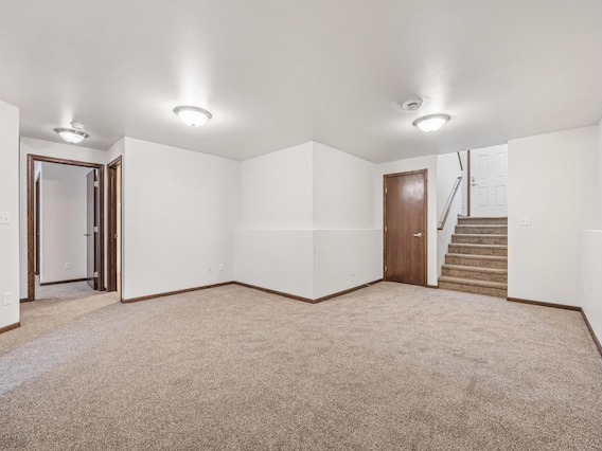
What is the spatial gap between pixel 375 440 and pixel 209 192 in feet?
14.7

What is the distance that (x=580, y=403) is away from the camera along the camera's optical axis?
5.76ft

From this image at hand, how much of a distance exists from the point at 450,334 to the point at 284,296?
7.63 ft

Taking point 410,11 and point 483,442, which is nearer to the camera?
point 483,442

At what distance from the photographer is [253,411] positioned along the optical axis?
170 cm

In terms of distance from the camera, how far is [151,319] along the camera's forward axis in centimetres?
337

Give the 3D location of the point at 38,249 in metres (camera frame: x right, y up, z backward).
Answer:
(-5.10, -0.47, -5.76)

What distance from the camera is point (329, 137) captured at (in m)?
4.14

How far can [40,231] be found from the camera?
5.53 m

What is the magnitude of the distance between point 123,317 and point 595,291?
4943 mm

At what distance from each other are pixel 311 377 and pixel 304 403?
307 millimetres

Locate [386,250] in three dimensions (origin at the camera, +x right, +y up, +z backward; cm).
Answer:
(167, -49, -570)

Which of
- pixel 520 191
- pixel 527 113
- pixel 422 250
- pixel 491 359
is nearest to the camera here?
pixel 491 359

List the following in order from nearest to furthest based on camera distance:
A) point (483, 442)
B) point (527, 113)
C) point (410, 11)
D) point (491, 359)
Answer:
point (483, 442)
point (410, 11)
point (491, 359)
point (527, 113)

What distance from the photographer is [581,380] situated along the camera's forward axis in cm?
202

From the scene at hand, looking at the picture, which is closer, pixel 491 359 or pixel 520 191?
pixel 491 359

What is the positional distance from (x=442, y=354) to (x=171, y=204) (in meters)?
4.12

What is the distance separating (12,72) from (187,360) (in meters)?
2.75

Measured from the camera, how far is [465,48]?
2044 millimetres

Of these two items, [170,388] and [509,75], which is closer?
[170,388]

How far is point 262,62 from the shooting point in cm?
227

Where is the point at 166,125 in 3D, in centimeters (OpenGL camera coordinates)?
(-168, 125, -369)

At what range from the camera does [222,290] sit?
4.89m
